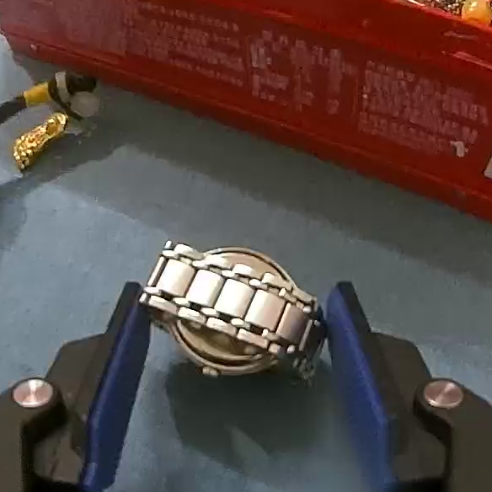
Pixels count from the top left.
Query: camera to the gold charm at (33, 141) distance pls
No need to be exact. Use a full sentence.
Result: The z-distance from the camera to the gold charm at (33, 141) is 18 centimeters.
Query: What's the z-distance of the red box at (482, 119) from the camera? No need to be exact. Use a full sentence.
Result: Measured from the camera, the red box at (482, 119) is 12 centimeters away.
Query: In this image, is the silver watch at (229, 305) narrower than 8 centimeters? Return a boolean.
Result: true
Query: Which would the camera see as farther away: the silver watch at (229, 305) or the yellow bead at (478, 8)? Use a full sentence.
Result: Of the silver watch at (229, 305) and the yellow bead at (478, 8), the one sitting further away is the yellow bead.
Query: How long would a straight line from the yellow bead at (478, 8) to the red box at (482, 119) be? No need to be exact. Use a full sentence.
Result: Taking depth into account, the yellow bead at (478, 8) and the red box at (482, 119) are 9 centimeters apart.
